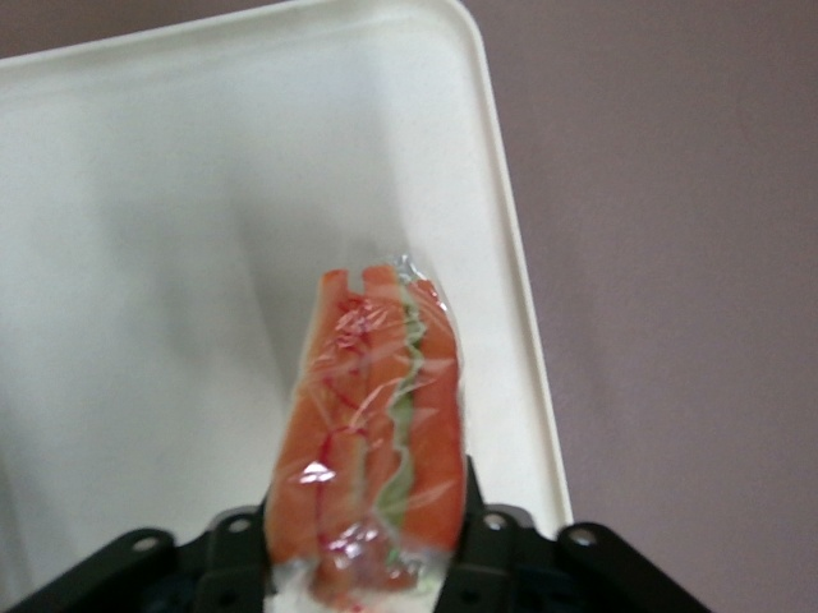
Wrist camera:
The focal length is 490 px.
the tray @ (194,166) separation from fingertips:
15.9 centimeters
